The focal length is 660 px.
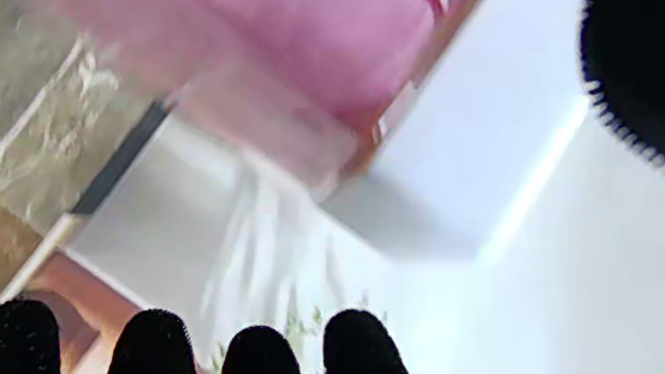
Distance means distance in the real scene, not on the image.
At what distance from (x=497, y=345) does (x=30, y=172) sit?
0.42m

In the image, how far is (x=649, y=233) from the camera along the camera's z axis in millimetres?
613

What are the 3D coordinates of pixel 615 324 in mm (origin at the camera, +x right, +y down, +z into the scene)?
(249, 121, 598)

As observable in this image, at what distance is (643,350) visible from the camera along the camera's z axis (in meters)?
0.60

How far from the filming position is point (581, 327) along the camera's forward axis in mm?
593

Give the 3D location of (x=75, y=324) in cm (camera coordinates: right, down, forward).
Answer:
(-20.7, 11.0, 51.8)

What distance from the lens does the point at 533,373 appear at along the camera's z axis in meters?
0.58

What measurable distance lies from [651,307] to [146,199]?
45.4cm

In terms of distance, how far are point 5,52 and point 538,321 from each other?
504 mm

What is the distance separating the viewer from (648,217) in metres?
0.61

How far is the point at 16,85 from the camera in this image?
0.755ft

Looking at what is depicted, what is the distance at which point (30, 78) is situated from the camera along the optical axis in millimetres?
236

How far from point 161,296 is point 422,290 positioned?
0.22m

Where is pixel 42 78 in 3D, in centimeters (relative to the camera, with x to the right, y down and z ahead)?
(-11.1, -4.2, 24.5)

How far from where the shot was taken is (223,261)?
0.55 m

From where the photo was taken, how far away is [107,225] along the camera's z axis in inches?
20.99

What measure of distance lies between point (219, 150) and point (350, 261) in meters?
0.15
